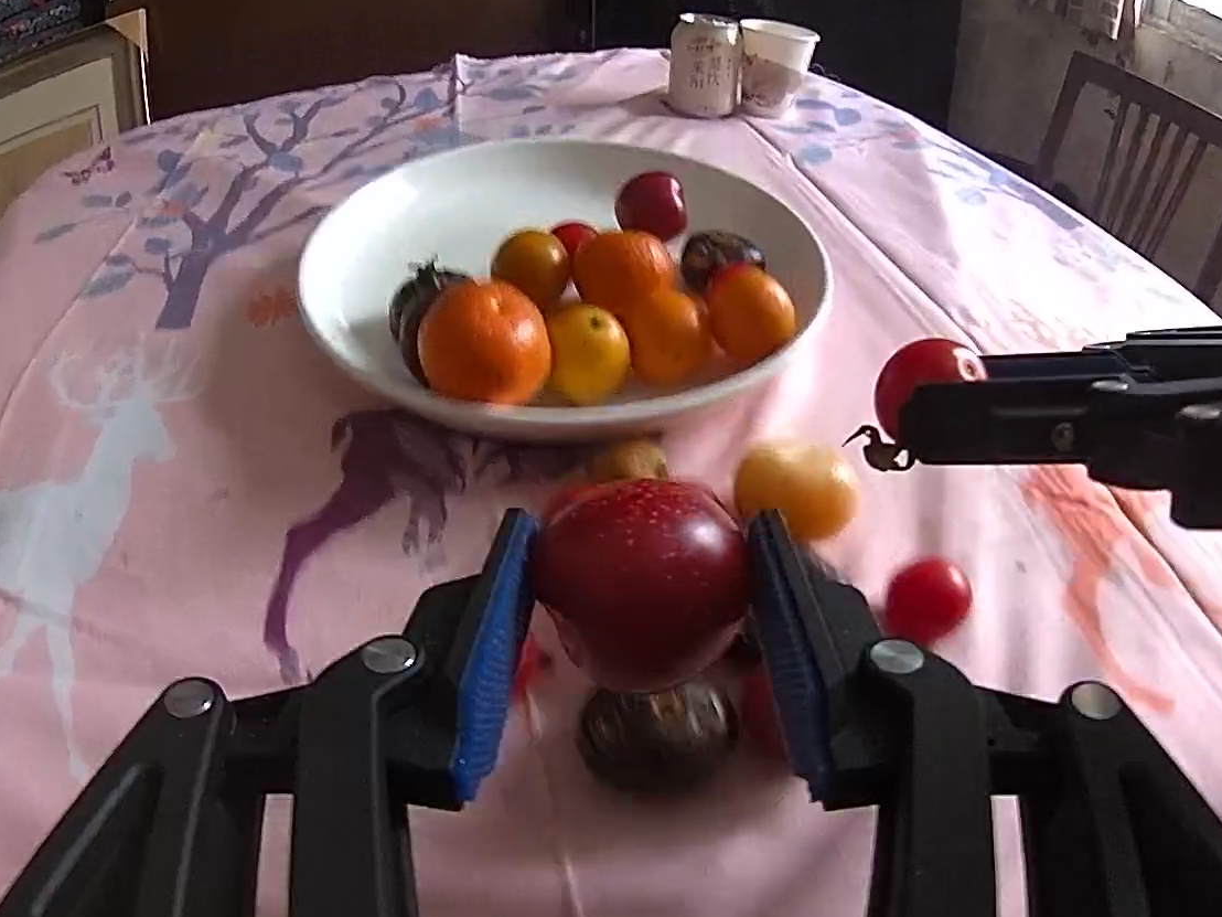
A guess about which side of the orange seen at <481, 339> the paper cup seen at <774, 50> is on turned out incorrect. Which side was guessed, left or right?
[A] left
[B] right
A
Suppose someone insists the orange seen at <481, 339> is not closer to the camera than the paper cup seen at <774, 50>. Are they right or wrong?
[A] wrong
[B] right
A
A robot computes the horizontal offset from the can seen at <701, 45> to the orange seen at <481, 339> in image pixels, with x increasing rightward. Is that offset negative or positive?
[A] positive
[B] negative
B
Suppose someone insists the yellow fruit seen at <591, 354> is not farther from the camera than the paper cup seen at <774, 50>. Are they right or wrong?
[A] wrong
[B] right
B
